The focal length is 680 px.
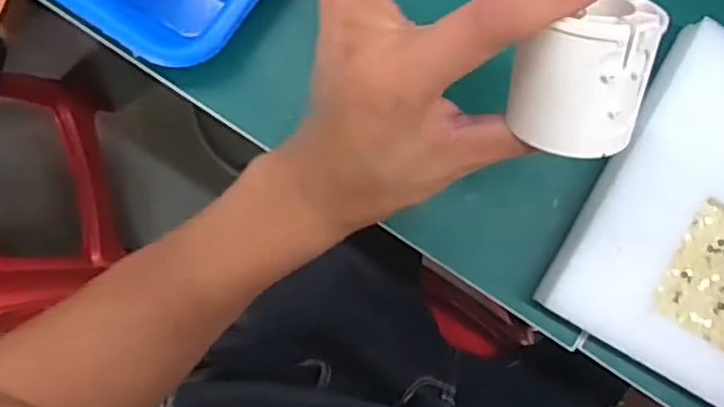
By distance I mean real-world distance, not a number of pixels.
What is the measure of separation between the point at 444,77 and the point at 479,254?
17.8cm

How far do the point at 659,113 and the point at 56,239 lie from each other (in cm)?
108.8

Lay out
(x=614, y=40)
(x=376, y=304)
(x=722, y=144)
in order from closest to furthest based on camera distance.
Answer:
1. (x=614, y=40)
2. (x=722, y=144)
3. (x=376, y=304)

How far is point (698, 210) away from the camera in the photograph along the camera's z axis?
35.5 cm

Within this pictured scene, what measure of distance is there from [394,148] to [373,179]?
0.73 inches

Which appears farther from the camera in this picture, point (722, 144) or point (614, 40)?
point (722, 144)

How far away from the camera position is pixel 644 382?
1.213 feet

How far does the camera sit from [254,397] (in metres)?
0.505

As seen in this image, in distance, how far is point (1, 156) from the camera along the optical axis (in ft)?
3.885

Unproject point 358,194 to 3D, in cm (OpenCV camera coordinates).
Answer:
(0.1, -0.4, 28.7)

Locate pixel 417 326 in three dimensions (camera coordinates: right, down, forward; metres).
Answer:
(0.049, 0.101, 0.569)

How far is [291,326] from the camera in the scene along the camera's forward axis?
579 mm

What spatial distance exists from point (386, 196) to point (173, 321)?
126 millimetres

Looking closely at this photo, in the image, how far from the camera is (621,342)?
348 mm

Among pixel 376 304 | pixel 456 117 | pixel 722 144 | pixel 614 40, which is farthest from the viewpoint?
pixel 376 304

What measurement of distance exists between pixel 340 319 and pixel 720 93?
33.6 cm

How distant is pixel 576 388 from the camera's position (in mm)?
581

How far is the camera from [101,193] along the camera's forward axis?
3.406 ft

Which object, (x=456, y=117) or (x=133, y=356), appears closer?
(x=456, y=117)

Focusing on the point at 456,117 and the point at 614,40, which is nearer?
the point at 614,40

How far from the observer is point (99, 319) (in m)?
0.365

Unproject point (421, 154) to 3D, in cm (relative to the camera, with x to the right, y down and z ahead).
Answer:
(2.5, -1.9, 26.6)

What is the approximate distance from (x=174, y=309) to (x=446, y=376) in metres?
0.277
